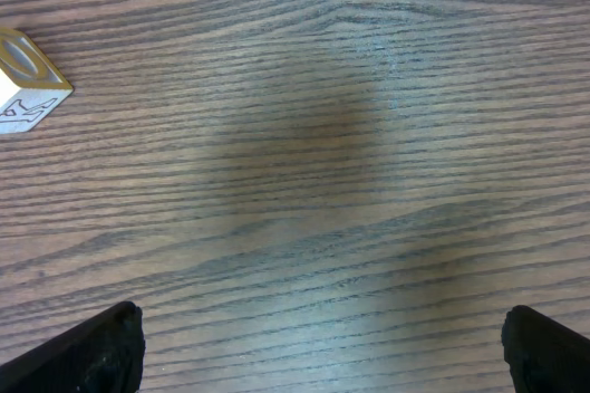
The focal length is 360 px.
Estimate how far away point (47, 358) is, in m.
0.06
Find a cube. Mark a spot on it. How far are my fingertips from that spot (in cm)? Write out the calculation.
Where the fingertips would meet: pixel (330, 323), depth ≈ 9.5 cm
Cube: pixel (23, 86), depth ≈ 13.1 cm
Ahead = object depth − fingertip depth = 13.1 − 9.5 = 3.6 cm
Right of the fingertips ≈ -11.2 cm
Down from the fingertips ≈ -7.3 cm
Straight-line distance = √(ahead² + right² + down²) = √(3.6² + (-11.2)² + (-7.3)²) = 13.8 cm
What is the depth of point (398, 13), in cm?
14.6
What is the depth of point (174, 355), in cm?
18.6
